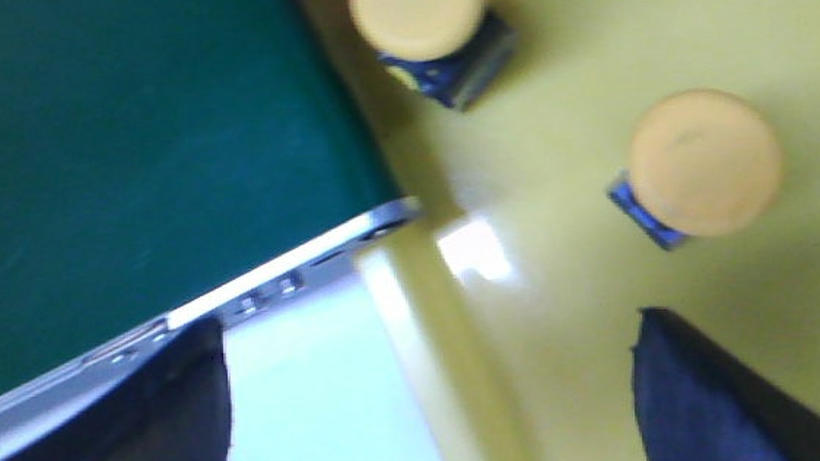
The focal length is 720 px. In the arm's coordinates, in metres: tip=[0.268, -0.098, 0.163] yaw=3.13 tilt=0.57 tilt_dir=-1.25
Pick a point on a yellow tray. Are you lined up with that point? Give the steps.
Yellow tray: at (782, 28)
Going straight down, the gripper lands at: (528, 328)
Error right in the picture: about 0.093 m
Error up in the picture: about 0.104 m
Picture right, in the arm's axes = (cos(yaw), sin(yaw)) = (cos(3.13), sin(3.13)) = (-1.000, 0.012)
Picture up, in the arm's axes = (-sin(yaw), cos(yaw)) = (-0.012, -1.000)
Move = error right * picture right + error up * picture up = 0.093 * (-1.000, 0.012) + 0.104 * (-0.012, -1.000) = (-0.094, -0.103) m
New position = tip + move = (0.268, -0.098) + (-0.094, -0.103) = (0.174, -0.201) m
Length of the move = sqrt((-0.094)^2 + (-0.103)^2) = 0.139 m
Lined up (within 0.02 m)? 0.139 >= 0.02, so no
